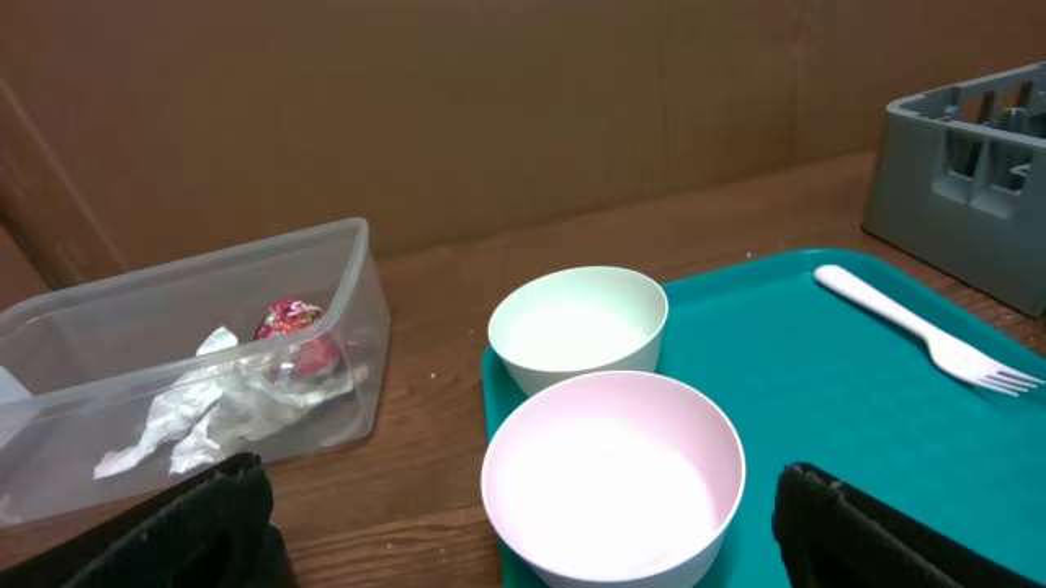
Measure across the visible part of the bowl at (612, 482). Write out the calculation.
Actual size ≈ 11.6 cm
Edges: (482, 479), (744, 479)
Apparent size = 744 - 482 = 262 px
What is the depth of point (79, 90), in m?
0.527
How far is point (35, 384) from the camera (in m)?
0.440
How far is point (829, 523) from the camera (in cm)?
8.0
